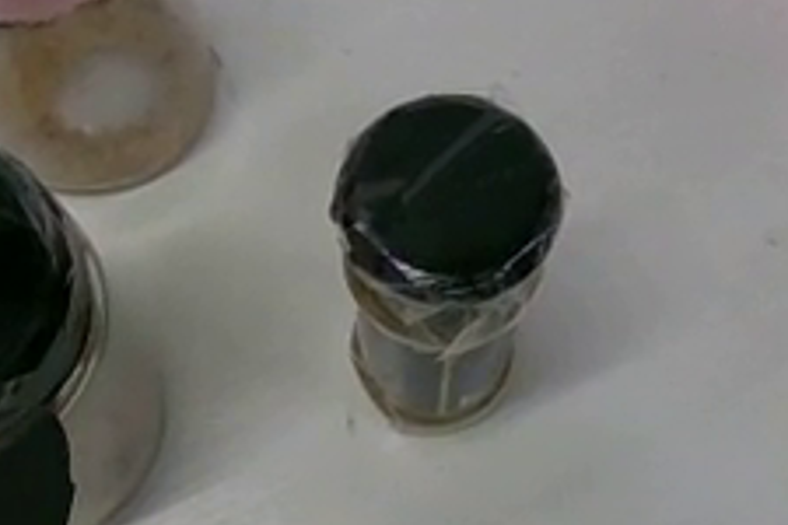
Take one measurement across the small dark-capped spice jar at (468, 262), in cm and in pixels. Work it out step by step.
Actual span ≈ 3.5 cm
Edges: (348, 262), (544, 262)
Span in pixels = 544 - 348 = 196 px
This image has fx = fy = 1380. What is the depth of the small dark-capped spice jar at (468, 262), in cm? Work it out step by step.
Depth = focal length × actual span / span in pixels = 1380 × 3.5 / 196 = 24.6 cm
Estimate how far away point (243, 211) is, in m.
0.355
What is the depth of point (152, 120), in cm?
33.9
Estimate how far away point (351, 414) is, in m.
0.339
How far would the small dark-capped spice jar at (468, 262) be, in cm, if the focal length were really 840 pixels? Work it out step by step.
Depth = focal length × actual span / span in pixels = 840 × 3.5 / 196 = 15.0 cm
